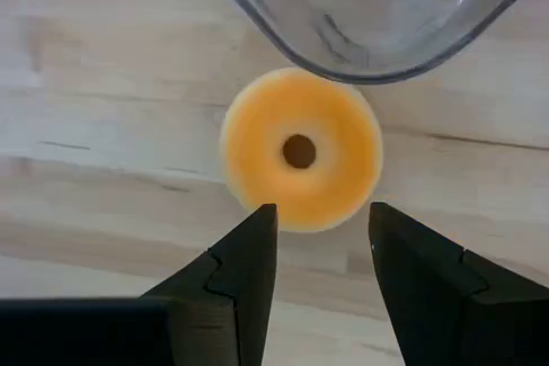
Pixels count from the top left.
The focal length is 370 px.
| the orange donut at [301, 142] fingertip range | 0.08 m. |
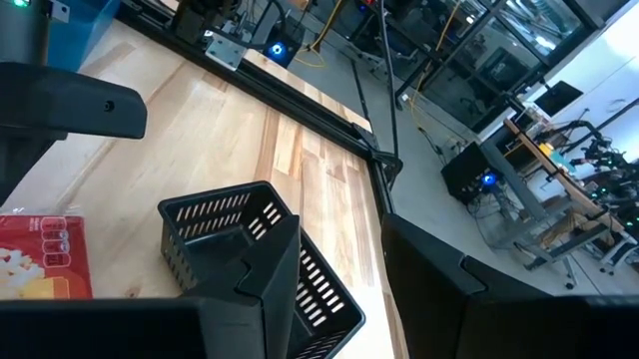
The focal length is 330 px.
| the basket at [218, 219] fingertip range | 0.21 m. |
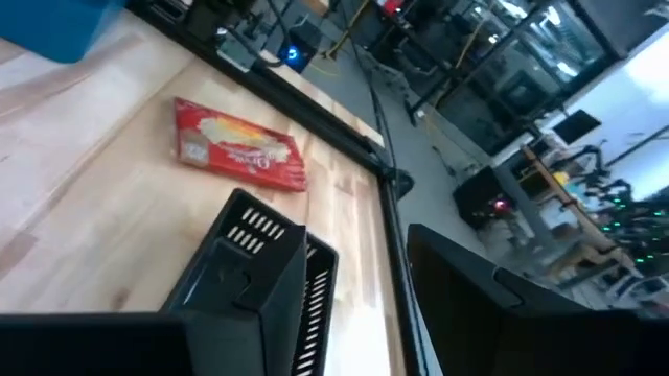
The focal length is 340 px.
| the red packet at [226, 145] fingertip range | 0.30 m. |
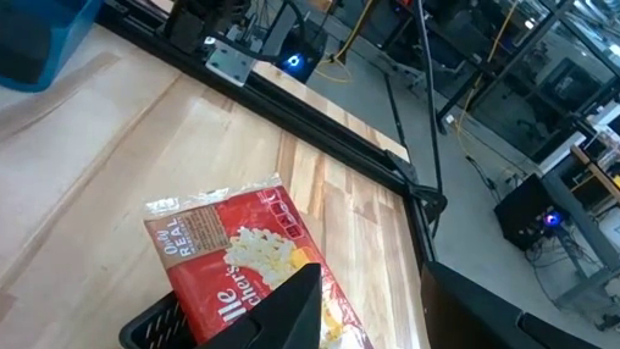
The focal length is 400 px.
| the popcorn bag at [232, 239] fingertip range | 0.15 m. |
